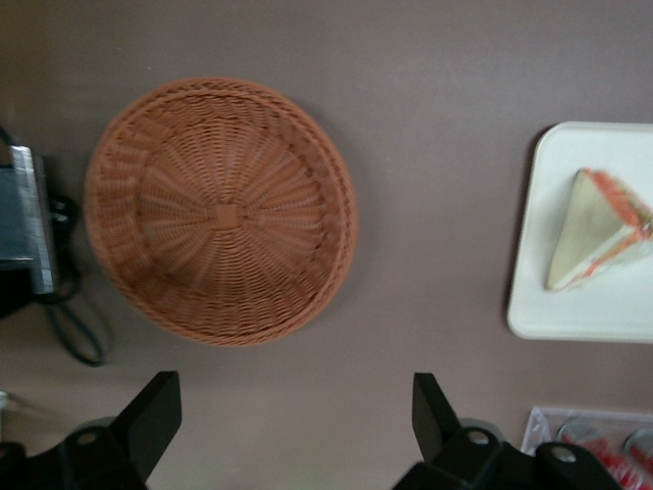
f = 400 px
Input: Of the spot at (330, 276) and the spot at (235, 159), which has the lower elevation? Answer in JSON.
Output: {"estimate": "spot at (235, 159)"}
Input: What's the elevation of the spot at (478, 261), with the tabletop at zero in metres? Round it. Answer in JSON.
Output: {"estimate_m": 0.00}
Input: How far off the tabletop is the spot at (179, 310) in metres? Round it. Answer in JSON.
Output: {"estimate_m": 0.04}
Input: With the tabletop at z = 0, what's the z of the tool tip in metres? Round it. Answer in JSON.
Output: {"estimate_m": 0.33}
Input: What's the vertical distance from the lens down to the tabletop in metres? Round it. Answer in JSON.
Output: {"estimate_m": 0.47}
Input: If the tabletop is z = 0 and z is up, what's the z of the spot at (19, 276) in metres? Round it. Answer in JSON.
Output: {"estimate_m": 0.04}
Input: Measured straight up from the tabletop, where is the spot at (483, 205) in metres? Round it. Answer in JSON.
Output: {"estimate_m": 0.00}
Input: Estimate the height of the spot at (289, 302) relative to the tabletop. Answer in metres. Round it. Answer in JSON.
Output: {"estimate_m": 0.04}
